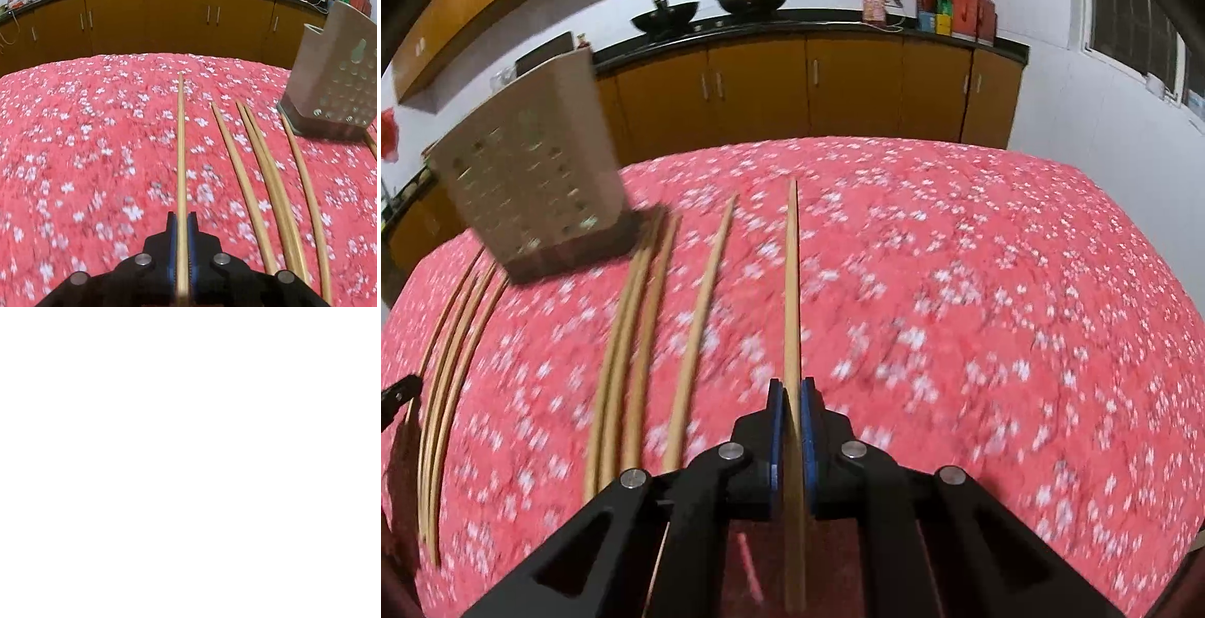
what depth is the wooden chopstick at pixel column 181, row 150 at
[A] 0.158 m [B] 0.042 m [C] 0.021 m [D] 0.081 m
[A] 0.158 m
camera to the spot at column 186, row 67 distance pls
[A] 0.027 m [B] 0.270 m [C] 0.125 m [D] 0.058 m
[B] 0.270 m
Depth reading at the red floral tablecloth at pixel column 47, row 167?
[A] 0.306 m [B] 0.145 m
[B] 0.145 m
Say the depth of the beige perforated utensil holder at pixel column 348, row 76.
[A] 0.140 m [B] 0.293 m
[A] 0.140 m
